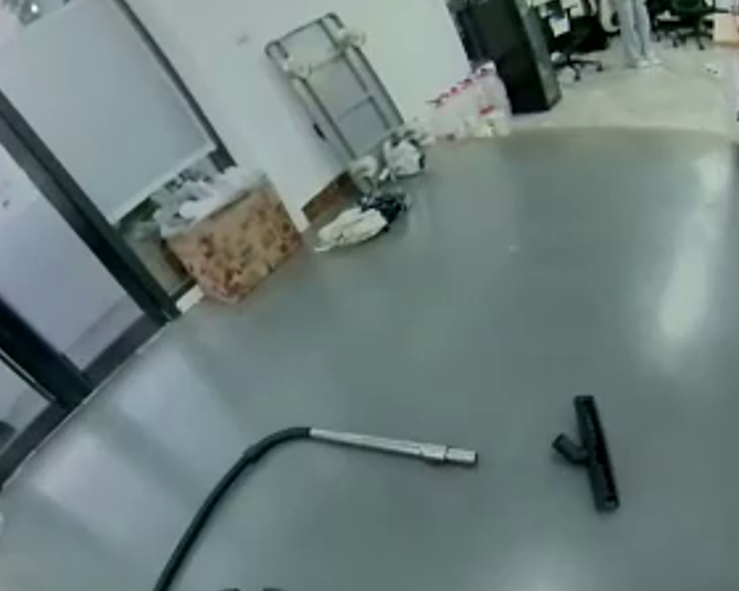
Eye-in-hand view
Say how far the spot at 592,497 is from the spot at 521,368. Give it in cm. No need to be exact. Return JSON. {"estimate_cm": 42}
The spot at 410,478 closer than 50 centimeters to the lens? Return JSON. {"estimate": false}
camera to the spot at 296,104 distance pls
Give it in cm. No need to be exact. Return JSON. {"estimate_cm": 250}
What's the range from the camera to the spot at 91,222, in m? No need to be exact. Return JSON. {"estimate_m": 1.93}
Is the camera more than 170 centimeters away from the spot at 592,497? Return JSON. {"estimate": false}
